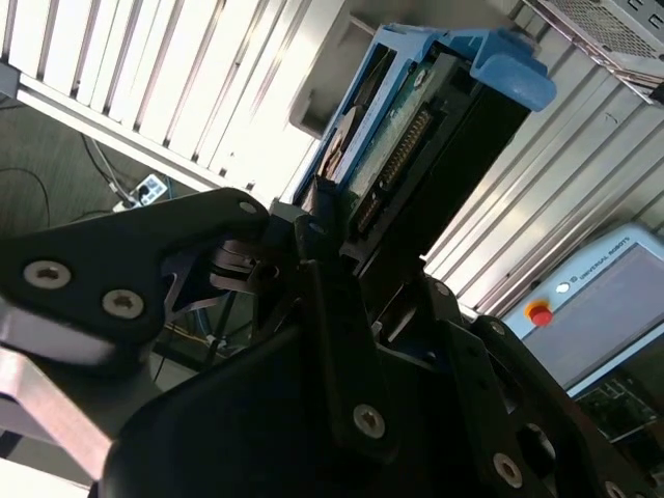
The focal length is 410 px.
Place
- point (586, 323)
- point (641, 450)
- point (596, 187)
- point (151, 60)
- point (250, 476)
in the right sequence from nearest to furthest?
1. point (250, 476)
2. point (151, 60)
3. point (596, 187)
4. point (586, 323)
5. point (641, 450)

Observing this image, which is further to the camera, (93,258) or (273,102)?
(273,102)

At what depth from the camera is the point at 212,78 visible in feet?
1.603

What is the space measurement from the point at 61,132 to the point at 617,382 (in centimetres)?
239.8

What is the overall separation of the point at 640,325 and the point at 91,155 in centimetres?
159.2

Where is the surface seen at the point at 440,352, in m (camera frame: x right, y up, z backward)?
(0.026, -0.025, -0.097)

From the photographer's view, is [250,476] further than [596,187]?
No

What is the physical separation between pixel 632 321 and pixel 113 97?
0.797m

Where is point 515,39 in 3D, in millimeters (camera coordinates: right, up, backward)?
(45, 50, -99)

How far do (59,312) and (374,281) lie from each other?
0.282 ft

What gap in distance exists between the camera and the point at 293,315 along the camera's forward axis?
0.313 ft

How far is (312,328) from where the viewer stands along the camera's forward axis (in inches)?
3.24

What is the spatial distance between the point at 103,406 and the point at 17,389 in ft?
0.057

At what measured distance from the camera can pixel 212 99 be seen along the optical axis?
501 millimetres

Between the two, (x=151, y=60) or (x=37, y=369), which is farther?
(x=151, y=60)

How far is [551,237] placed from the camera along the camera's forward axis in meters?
0.587

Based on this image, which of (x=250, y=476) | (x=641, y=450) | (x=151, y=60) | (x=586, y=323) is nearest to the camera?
(x=250, y=476)

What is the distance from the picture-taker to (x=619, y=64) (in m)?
0.410

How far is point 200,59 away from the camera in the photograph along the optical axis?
0.478 metres

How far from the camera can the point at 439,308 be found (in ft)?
0.376

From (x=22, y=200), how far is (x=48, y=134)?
1.015 feet

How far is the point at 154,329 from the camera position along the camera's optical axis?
2.66 inches

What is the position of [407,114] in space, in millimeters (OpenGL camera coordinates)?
(23, 39, -122)
